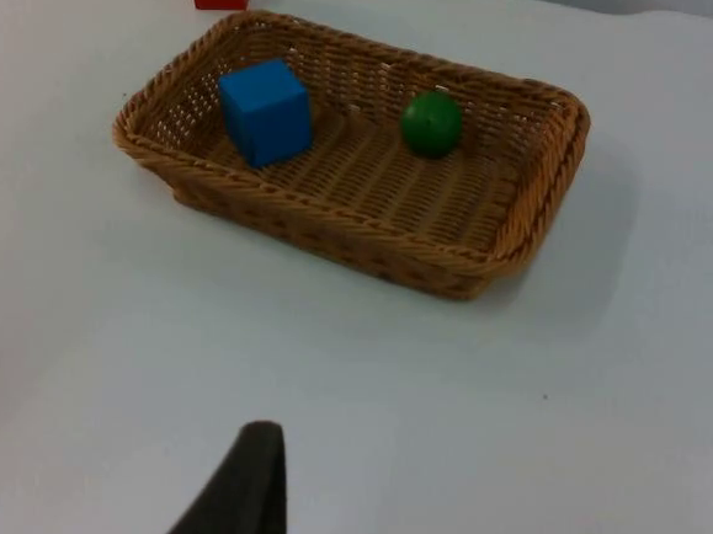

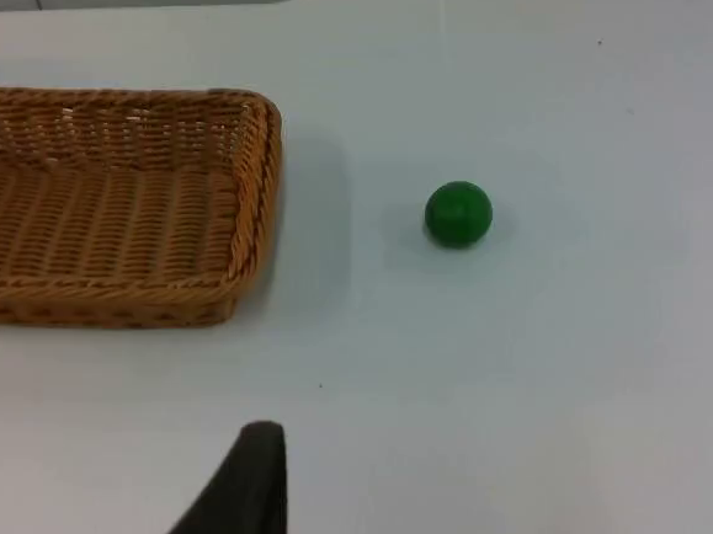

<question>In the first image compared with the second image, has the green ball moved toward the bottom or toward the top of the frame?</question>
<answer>toward the top</answer>
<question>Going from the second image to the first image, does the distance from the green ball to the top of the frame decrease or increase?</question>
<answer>decrease</answer>
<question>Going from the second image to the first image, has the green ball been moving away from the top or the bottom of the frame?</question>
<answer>the bottom</answer>
